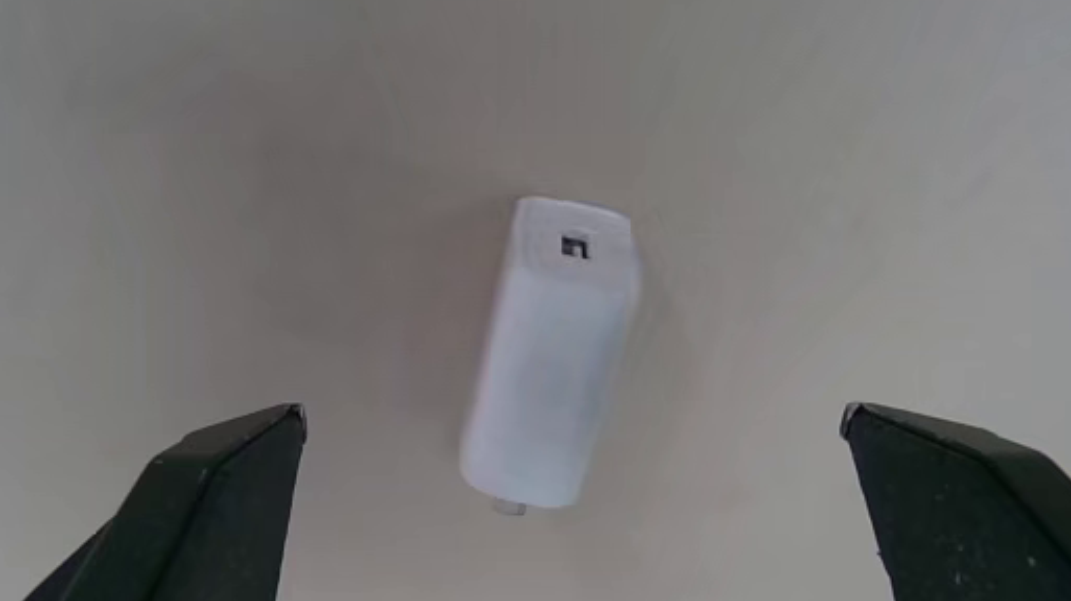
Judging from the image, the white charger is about fifty-seven millimetres long.
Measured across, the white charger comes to twenty-two millimetres.
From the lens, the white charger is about one hundred forty millimetres away.
